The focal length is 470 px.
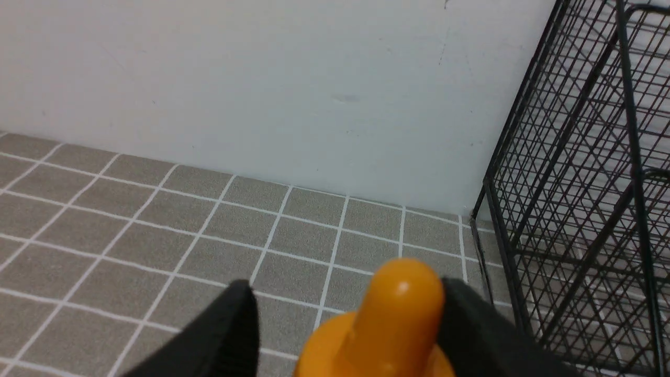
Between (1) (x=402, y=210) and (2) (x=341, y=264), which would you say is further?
(1) (x=402, y=210)

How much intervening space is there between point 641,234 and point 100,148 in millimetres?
374

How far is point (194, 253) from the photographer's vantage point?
0.308m

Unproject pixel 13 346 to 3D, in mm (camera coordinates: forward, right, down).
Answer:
(233, -159, 75)

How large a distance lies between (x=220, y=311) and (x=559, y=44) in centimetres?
28.6

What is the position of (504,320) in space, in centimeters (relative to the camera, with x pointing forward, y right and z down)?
(9.3, 3.3, 2.5)

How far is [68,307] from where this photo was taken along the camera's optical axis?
258mm

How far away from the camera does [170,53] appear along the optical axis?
1.078ft

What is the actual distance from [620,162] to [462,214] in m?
0.121

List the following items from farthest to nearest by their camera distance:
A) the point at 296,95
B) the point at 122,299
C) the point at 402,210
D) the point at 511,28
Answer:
the point at 402,210
the point at 296,95
the point at 511,28
the point at 122,299

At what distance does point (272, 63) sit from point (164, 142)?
117 millimetres

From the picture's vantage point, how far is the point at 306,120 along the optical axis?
353mm

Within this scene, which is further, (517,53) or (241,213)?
(241,213)

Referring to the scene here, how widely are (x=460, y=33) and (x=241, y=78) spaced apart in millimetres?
152

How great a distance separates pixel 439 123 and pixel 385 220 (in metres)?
0.087

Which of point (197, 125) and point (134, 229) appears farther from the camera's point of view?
point (197, 125)

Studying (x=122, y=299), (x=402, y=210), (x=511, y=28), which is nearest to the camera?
(x=122, y=299)

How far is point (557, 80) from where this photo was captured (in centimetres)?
31.0

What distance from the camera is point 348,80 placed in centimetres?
33.1

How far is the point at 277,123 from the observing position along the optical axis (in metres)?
0.356

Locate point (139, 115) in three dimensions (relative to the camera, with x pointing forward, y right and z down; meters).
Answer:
(0.362, -0.151, -0.060)

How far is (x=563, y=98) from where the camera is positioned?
0.315 meters

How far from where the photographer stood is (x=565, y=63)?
303 millimetres
